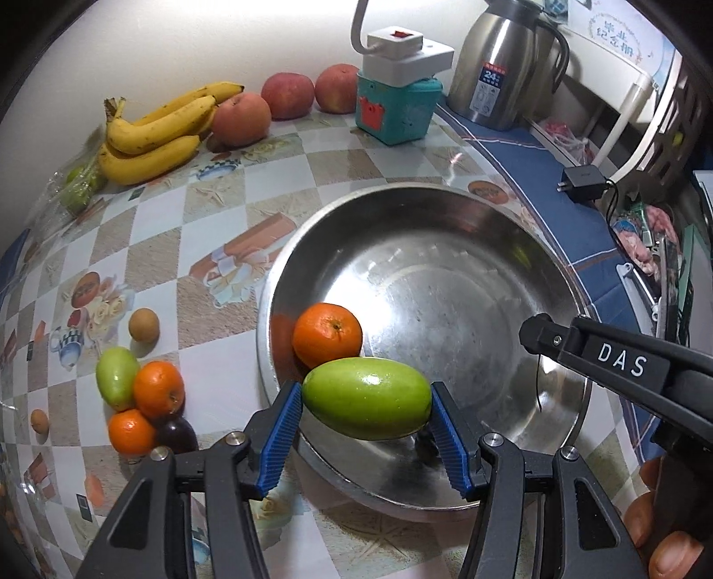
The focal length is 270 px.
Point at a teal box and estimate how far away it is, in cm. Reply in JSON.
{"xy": [397, 115], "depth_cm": 23.9}
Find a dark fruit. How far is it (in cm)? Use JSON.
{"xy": [174, 433], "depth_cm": 12.5}
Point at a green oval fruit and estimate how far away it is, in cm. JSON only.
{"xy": [365, 399], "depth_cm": 10.2}
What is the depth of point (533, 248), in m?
0.20
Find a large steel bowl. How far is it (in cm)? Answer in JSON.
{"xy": [439, 276], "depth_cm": 20.6}
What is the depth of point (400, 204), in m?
0.20
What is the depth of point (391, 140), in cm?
27.2
